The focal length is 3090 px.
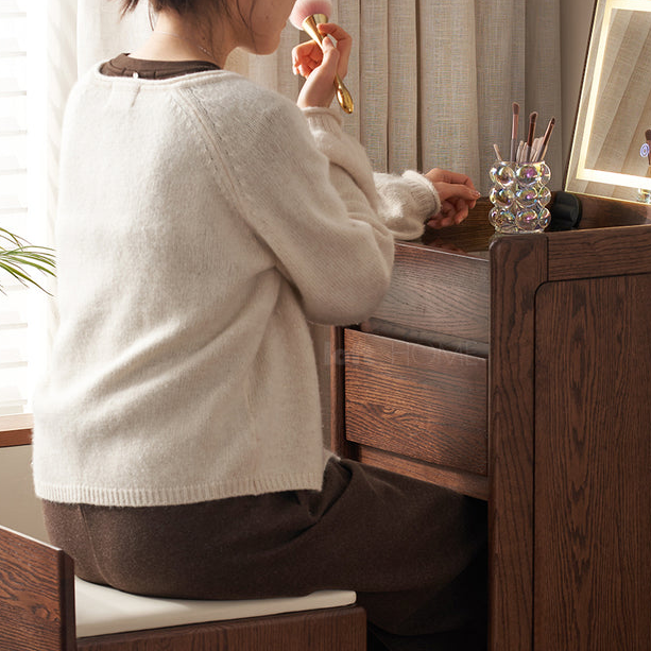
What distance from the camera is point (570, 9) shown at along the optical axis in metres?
5.43

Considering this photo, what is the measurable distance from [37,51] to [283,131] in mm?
1330

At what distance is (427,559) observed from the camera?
413cm

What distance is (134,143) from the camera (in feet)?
12.2

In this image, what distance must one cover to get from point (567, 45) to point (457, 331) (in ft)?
4.11

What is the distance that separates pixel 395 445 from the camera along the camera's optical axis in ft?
15.2

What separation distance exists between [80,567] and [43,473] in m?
0.13

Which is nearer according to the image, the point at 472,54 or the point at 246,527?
the point at 246,527

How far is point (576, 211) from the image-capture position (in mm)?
4851

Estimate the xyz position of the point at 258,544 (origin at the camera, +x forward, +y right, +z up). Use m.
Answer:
(3.75, -0.08, -0.27)

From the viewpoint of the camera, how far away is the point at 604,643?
14.4ft

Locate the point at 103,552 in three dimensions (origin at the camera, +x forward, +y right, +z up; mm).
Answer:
(3775, -271, -278)

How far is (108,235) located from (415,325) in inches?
34.9

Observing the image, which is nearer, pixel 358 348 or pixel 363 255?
pixel 363 255

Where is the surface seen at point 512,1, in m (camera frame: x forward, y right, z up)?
(5.35, 0.32, 0.56)

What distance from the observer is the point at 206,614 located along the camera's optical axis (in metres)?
3.70

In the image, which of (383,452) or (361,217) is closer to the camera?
(361,217)

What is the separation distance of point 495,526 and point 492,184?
63 centimetres

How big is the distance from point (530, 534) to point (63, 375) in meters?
0.75

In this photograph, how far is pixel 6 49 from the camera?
4883 mm

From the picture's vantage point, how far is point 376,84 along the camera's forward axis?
5.14 metres
